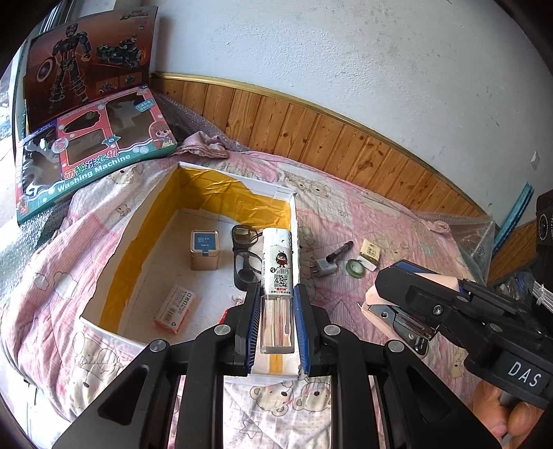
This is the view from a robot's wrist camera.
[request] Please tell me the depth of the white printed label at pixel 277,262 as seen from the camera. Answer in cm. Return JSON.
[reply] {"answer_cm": 13.1}
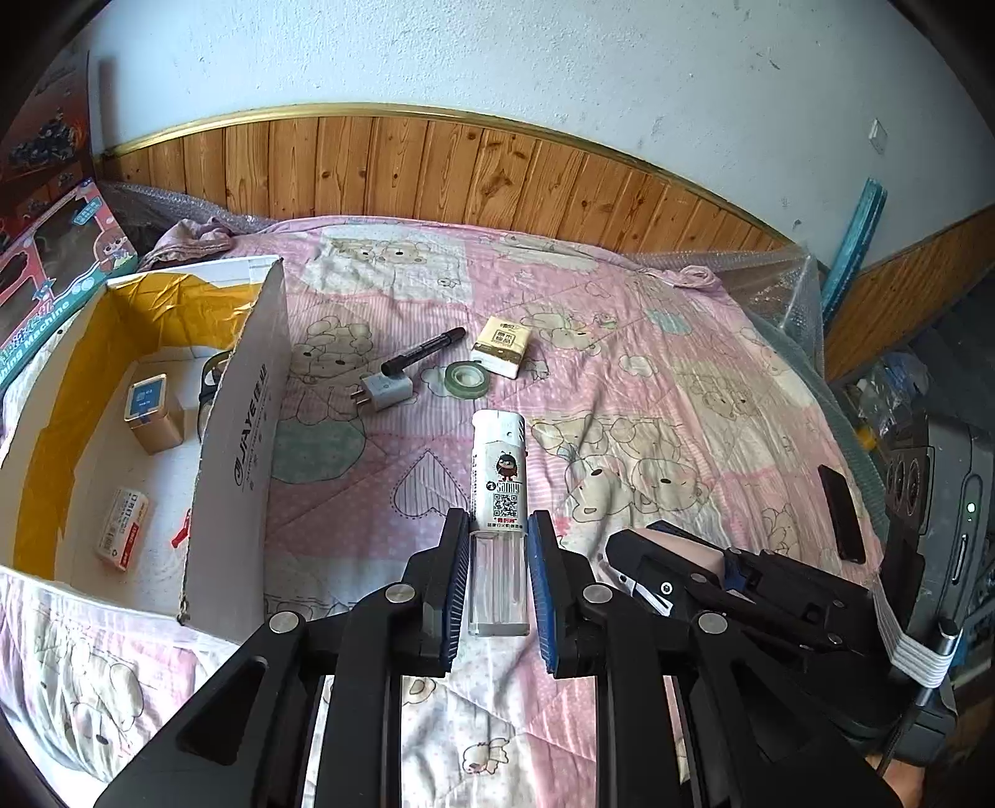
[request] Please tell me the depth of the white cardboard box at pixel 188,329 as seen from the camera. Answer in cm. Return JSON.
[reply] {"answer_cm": 30.1}
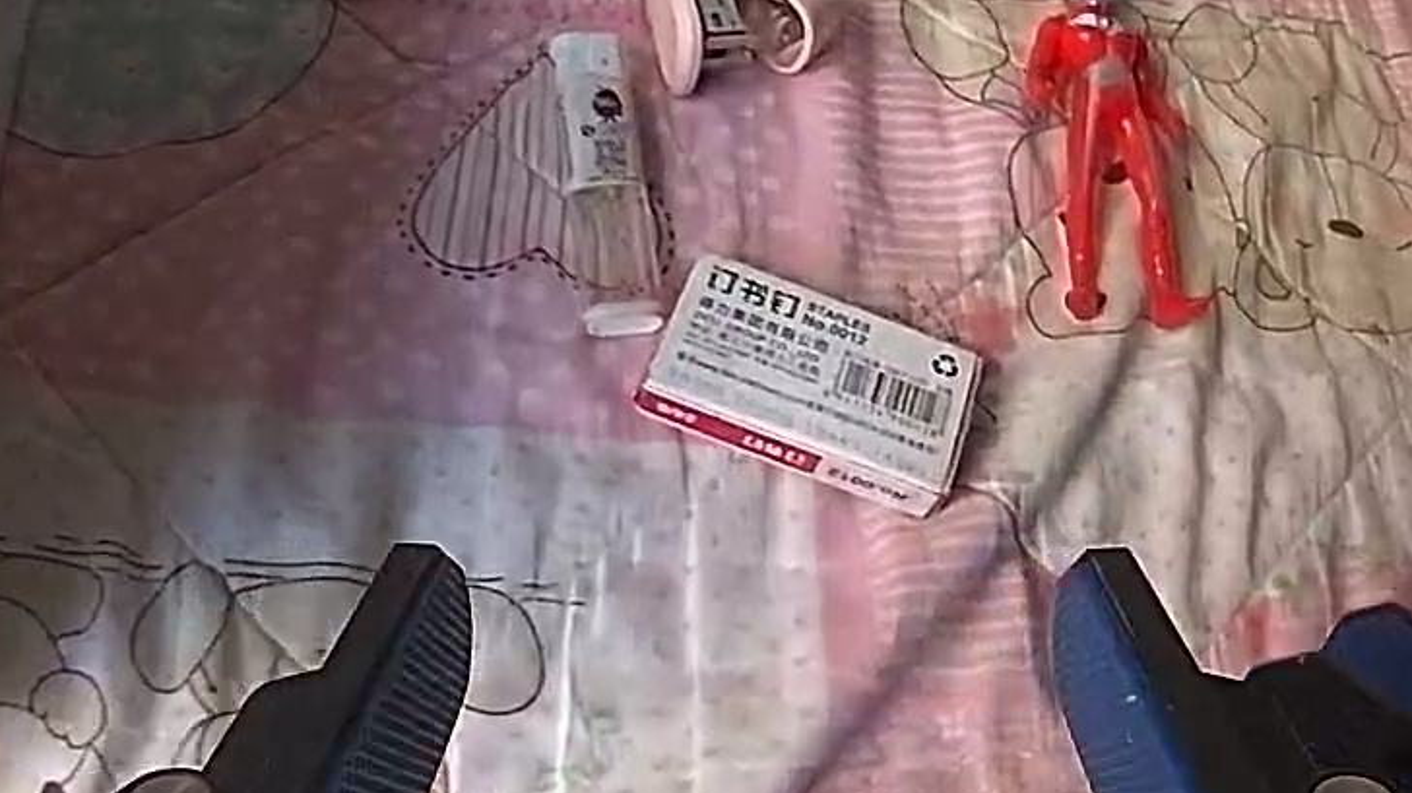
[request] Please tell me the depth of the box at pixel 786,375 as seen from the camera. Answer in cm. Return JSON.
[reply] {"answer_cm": 25.7}
